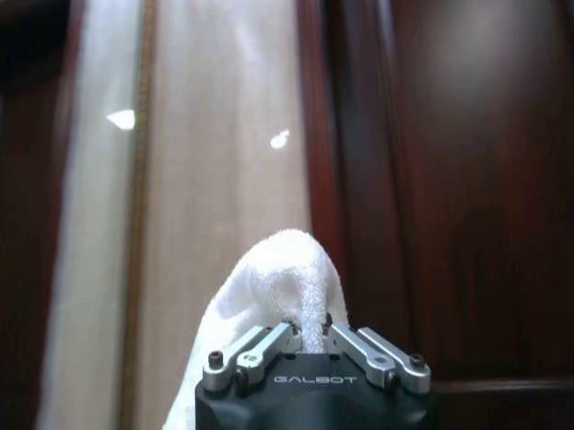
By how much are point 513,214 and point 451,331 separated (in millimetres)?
238

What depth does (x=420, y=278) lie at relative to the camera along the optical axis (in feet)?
2.23

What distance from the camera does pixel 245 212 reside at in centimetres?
74.0

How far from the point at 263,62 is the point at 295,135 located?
0.666 feet

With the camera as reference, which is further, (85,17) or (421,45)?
(85,17)

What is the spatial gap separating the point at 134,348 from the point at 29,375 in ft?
1.60

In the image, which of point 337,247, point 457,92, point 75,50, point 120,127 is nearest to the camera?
point 337,247

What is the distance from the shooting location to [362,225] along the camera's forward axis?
74.4 cm

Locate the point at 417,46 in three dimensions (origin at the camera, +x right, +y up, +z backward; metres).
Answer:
(0.352, 0.340, -0.801)

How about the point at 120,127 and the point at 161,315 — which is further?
the point at 120,127

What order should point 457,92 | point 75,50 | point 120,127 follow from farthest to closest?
point 75,50, point 120,127, point 457,92

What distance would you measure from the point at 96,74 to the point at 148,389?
778 mm

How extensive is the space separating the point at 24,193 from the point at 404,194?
1353mm

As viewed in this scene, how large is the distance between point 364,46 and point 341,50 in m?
0.07

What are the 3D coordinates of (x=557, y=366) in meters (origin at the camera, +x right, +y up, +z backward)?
(0.528, -0.221, -0.571)

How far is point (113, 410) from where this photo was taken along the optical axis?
1.820 feet

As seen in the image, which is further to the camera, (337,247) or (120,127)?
(120,127)

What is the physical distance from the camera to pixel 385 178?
0.75 m

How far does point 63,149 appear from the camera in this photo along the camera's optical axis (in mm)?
967

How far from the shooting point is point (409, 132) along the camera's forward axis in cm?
76.0

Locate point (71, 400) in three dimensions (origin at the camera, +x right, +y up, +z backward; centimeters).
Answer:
(-54.1, -34.9, -74.7)

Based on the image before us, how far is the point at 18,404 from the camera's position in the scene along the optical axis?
84.5 cm

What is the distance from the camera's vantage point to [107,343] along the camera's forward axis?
736 mm
